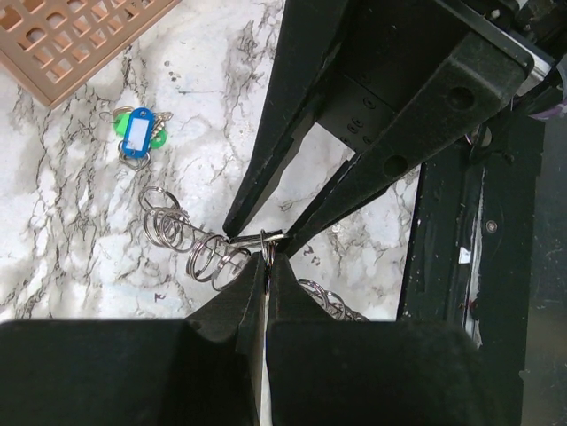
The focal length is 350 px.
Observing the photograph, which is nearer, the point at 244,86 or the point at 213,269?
the point at 213,269

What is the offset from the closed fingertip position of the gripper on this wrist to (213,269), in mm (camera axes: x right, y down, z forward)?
(-56, 26, 154)

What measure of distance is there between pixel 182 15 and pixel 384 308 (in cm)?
35.1

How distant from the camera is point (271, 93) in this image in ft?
0.430

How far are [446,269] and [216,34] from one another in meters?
0.328

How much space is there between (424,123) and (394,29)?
0.103 feet

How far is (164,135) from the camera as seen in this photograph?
0.323 m

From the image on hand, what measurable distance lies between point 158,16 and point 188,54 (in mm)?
49

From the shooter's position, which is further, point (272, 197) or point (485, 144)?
point (485, 144)

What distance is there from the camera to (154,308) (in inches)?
11.42

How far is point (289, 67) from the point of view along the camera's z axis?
0.122 meters

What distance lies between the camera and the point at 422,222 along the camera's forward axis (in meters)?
0.339

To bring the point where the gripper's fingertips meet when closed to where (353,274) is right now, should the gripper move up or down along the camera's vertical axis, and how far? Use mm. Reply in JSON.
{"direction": "down", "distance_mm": 34}

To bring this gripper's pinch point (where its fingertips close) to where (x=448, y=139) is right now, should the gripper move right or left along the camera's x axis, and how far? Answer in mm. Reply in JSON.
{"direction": "right", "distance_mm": 58}

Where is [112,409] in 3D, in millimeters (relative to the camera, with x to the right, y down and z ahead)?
(-14, 16, 28)

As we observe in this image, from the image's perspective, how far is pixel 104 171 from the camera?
30.9 centimetres

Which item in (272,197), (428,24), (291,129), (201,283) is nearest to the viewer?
(428,24)

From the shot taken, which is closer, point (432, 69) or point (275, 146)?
point (432, 69)

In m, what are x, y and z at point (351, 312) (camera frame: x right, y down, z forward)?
(0.058, 0.085, 0.308)

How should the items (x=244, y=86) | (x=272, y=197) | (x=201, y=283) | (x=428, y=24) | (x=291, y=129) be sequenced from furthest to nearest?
(x=244, y=86)
(x=272, y=197)
(x=201, y=283)
(x=291, y=129)
(x=428, y=24)

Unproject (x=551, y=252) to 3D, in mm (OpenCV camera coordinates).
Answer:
(267, 35, 346)

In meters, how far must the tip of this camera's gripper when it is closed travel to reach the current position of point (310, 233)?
0.021

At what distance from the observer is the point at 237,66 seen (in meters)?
0.349

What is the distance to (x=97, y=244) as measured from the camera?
0.969 ft

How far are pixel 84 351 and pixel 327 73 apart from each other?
0.407 feet

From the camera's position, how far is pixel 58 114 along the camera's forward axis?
1.033ft

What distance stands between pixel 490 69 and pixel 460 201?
0.929 ft
